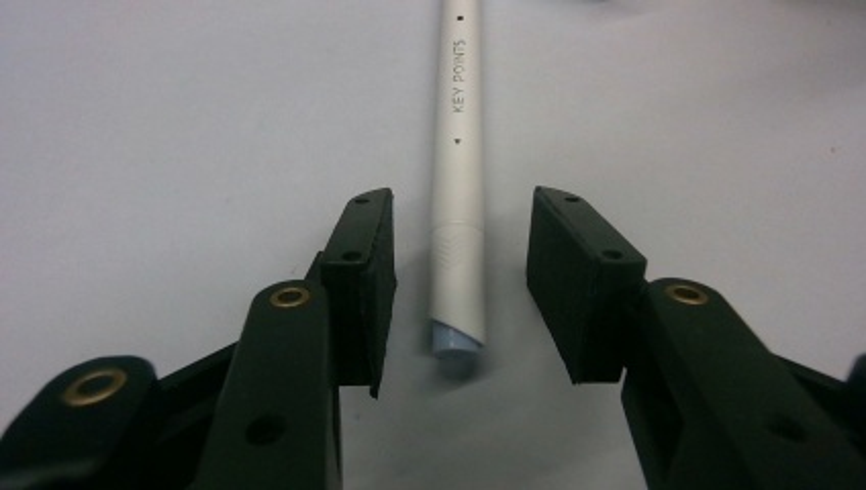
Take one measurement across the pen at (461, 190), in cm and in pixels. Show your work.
True size ≈ 1.2 cm
Endpoints: (434, 190), (483, 190)
Size in the image = 483 − 434 = 49 px
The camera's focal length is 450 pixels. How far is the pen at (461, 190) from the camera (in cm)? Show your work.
Distance from the camera = focal length × true size / size in the image = 450 × 1.2 / 49 = 11.0 cm
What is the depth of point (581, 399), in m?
0.10
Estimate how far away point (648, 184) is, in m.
0.12
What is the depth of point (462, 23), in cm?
13.9
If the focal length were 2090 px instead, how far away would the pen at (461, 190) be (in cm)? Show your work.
Distance from the camera = focal length × true size / size in the image = 2090 × 1.2 / 49 = 51.2 cm
